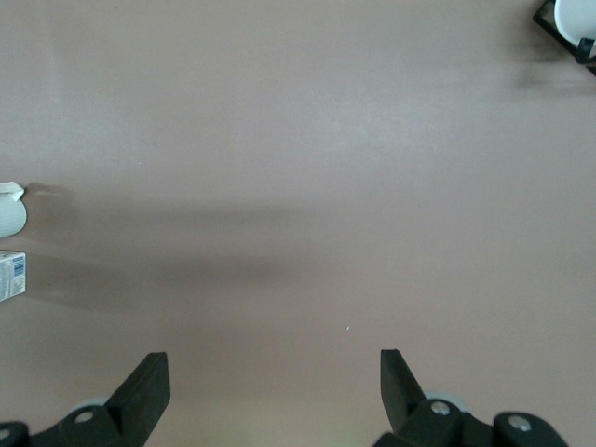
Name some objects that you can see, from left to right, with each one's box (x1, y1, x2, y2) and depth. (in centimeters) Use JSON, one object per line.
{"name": "white carton box", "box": [0, 251, 26, 302], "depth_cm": 60.1}
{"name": "white pitcher", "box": [0, 183, 27, 237], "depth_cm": 58.8}

